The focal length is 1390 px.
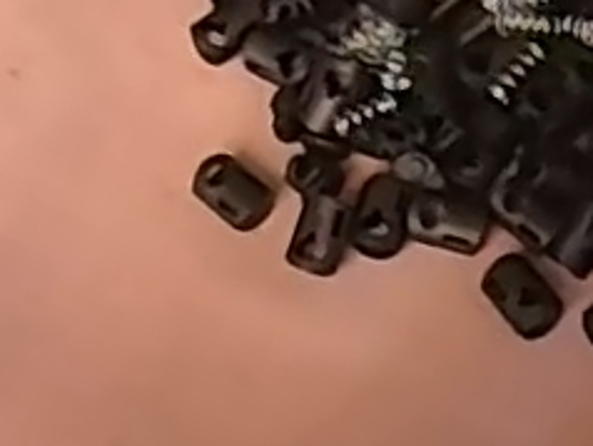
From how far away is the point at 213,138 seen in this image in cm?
36.9

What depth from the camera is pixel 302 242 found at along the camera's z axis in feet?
1.135

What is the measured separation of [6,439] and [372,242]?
10.0cm

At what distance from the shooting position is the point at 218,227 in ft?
1.177

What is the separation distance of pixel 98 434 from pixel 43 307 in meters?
0.039

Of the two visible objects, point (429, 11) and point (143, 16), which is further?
point (143, 16)

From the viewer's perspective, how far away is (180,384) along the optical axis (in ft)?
1.123

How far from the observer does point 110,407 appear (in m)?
0.343

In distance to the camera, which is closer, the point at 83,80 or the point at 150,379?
the point at 150,379

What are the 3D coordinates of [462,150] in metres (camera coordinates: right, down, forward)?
(0.041, -0.018, 0.346)

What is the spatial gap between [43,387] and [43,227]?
0.144ft

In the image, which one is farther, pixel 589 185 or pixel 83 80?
pixel 83 80

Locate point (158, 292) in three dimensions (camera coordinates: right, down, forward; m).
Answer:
(-0.035, 0.018, 0.356)

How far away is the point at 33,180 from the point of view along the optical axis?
0.373 metres

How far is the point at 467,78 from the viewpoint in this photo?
335 millimetres

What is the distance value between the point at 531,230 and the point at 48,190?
0.127m

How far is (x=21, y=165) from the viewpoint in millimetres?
375

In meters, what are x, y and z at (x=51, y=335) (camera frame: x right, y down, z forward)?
(-0.061, 0.028, 0.357)

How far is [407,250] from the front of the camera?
0.349m

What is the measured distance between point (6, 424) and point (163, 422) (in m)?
0.038
